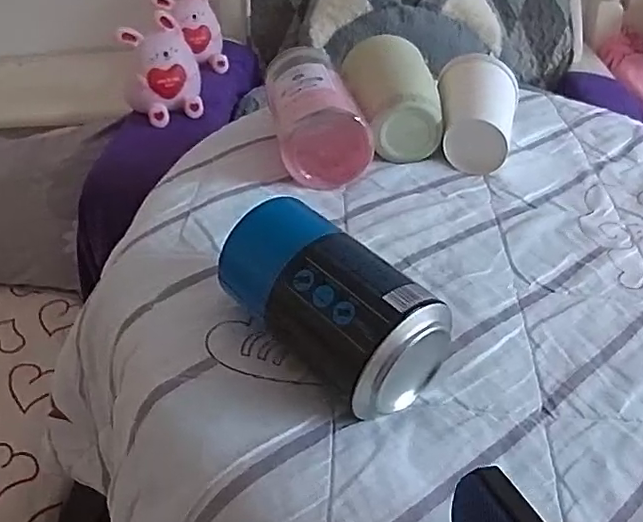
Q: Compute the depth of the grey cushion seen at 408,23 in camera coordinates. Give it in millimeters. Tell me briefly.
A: Around 1049mm.
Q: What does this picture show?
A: It shows a can and several cup-like containers lying on a striped quilt, with pink bunny figures nearby.
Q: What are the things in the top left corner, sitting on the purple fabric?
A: They are two pink bunny figures, each with a red heart on its front.
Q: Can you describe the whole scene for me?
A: A blue and black can lies on its side on a white quilt with grey stripes. Behind it are a pink-tinted clear container, a pale green cup and a white cup, all tipped over. Two pink bunny figures sit on purple fabric at the upper left, and there are grey cushions or plush items at the back.
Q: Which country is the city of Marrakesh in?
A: Morocco
